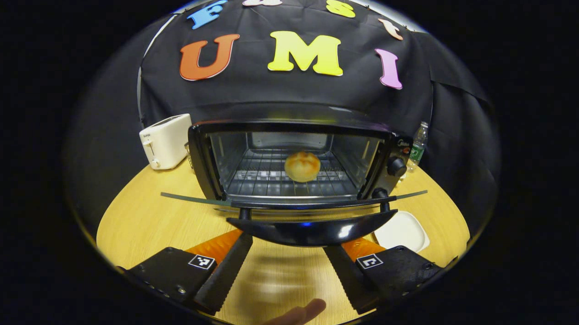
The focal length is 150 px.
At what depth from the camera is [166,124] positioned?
298mm

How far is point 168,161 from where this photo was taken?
334 millimetres

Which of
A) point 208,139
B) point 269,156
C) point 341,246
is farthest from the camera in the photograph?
point 269,156

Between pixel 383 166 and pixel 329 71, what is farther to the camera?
pixel 329 71

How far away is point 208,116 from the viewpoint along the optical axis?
555 millimetres

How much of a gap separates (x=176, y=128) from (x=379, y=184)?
0.556 metres

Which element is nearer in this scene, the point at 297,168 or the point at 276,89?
the point at 297,168

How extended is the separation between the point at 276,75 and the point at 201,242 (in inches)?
25.76

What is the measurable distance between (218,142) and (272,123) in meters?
0.095

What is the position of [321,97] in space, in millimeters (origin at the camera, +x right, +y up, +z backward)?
(138, 315, -563)

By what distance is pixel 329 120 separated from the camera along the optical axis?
170mm

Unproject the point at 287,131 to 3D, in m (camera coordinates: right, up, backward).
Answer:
(-0.002, 0.039, -0.160)

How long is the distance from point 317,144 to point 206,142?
0.992ft

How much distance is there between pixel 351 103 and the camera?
0.582 m

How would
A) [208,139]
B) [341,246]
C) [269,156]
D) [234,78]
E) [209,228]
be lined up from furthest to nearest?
[234,78] → [269,156] → [209,228] → [208,139] → [341,246]

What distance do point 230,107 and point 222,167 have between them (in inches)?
18.07

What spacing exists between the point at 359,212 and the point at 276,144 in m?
0.283

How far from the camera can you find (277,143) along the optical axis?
0.396 meters

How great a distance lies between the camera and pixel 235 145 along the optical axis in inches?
10.94

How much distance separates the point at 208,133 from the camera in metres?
0.157

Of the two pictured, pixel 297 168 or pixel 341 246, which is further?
pixel 297 168

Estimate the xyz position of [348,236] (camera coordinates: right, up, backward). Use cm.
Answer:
(4.6, -6.4, -9.3)

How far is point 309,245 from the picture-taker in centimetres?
9.2
